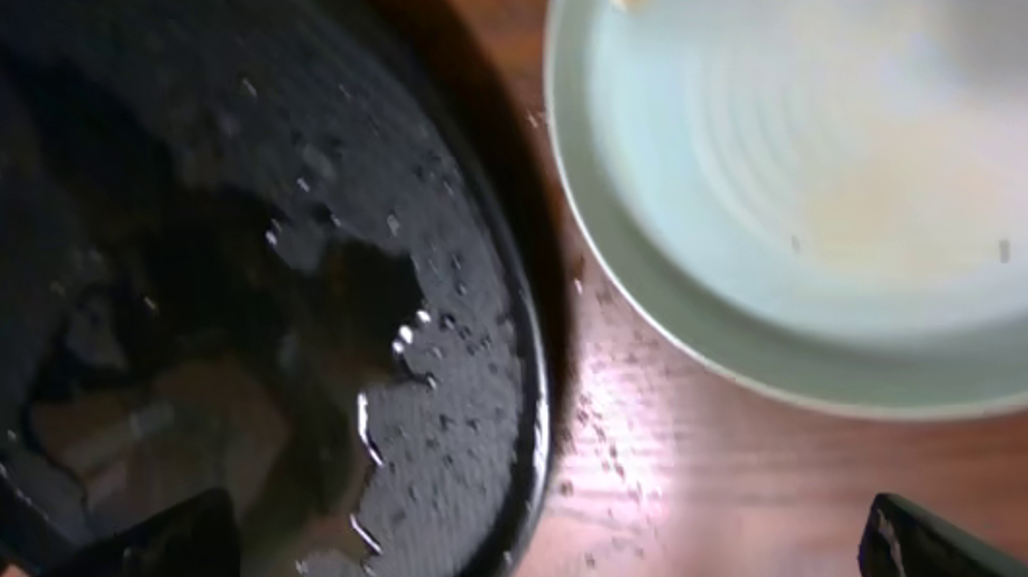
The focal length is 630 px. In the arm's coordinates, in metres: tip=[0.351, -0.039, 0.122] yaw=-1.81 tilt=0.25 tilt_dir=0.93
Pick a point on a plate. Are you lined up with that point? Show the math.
Plate: at (860, 186)
Going straight down, the gripper lands at: (627, 315)
Gap right in the picture ≈ 0.065 m
Gap up in the picture ≈ 0.041 m
Picture right, in the arm's axes = (cos(yaw), sin(yaw)) = (cos(-1.81), sin(-1.81)) = (-0.237, -0.972)
Picture up, in the arm's axes = (-sin(yaw), cos(yaw)) = (0.972, -0.237)
Move = gap right · picture right + gap up · picture up = 0.065 · (-0.237, -0.972) + 0.041 · (0.972, -0.237) = (0.024, -0.073) m
Target = tip + move = (0.351, -0.039) + (0.024, -0.073) = (0.375, -0.112) m
Length of the move = √(0.024² + (-0.073)²) = 0.077 m
Lined up (within 0.02 m)? 0.077 ≥ 0.02, so no
